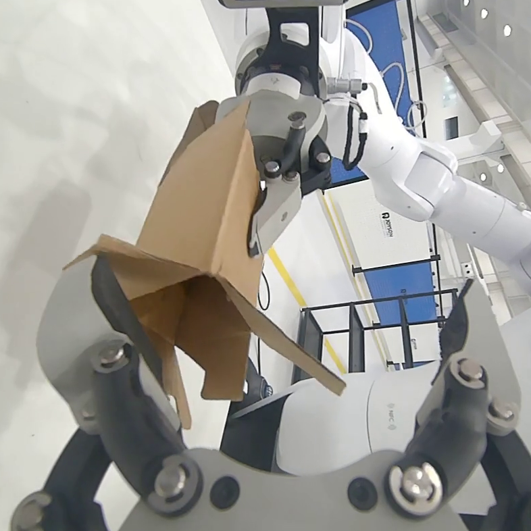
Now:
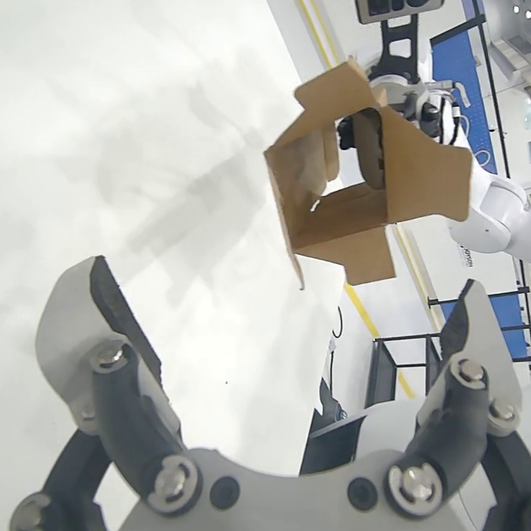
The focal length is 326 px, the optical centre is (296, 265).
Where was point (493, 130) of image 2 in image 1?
[415, 106]
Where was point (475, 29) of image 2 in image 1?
[403, 0]
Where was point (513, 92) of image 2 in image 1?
[434, 69]
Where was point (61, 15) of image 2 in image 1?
out of view
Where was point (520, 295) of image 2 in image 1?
[432, 262]
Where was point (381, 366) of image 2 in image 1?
[308, 334]
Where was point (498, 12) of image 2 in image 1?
out of view
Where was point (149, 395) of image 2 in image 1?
on the gripper
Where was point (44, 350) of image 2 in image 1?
on the gripper
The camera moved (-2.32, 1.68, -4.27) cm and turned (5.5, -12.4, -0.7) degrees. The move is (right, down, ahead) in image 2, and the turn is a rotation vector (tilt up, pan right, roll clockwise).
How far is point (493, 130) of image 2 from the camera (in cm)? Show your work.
Match in image 1: (415, 106)
Lens distortion: too large to triangulate
Depth by eye ~ 275.8 cm
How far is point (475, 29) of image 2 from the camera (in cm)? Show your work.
Match in image 1: (403, 0)
Lens distortion: too large to triangulate
Depth by eye ~ 228.2 cm
